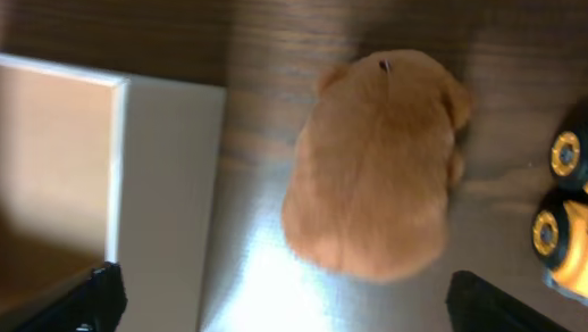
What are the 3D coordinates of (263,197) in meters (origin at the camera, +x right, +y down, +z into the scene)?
(-0.020, 0.020, 0.242)

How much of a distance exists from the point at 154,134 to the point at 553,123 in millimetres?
209

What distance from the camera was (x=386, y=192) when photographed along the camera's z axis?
0.142 metres

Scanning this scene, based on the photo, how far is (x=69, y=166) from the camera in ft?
0.867

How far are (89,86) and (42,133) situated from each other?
5.5 centimetres

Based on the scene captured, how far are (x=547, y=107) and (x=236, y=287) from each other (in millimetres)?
219

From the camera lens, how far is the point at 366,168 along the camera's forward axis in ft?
0.470

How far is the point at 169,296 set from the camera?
0.211 meters

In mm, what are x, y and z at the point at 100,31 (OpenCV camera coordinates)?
(-132, -92, 244)

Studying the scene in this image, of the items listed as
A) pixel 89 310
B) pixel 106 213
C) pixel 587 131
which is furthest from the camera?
pixel 106 213

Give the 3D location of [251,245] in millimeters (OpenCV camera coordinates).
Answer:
(-29, 53, 249)

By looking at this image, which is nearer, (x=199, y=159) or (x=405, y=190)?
(x=405, y=190)

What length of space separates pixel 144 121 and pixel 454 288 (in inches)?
5.17

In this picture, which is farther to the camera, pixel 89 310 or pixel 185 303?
pixel 185 303

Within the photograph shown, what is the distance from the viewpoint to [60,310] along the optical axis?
0.070 meters

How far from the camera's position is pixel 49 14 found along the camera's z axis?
0.249 m

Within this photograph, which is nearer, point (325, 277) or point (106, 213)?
point (325, 277)

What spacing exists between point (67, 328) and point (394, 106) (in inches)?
4.93

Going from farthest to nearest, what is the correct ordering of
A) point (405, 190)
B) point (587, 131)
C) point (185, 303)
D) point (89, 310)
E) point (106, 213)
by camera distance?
1. point (106, 213)
2. point (185, 303)
3. point (587, 131)
4. point (405, 190)
5. point (89, 310)

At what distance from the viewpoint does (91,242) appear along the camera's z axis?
0.271m

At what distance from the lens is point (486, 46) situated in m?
0.204

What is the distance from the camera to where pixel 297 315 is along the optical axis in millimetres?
251

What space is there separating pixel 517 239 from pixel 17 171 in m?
0.348
